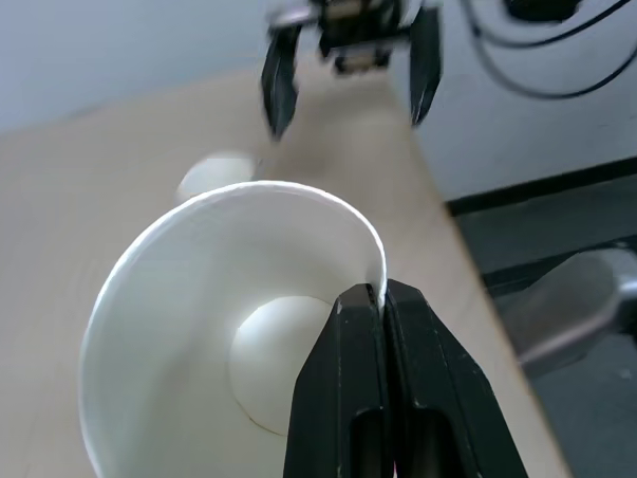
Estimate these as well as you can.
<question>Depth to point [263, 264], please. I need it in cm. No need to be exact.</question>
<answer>13cm</answer>
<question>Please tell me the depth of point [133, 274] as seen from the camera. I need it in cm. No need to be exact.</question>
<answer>9cm</answer>
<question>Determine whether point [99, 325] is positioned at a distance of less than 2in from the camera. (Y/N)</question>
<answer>N</answer>
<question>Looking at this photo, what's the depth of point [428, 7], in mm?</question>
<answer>251mm</answer>
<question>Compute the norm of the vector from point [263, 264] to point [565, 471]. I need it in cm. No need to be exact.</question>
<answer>24cm</answer>
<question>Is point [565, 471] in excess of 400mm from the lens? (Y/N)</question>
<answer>N</answer>
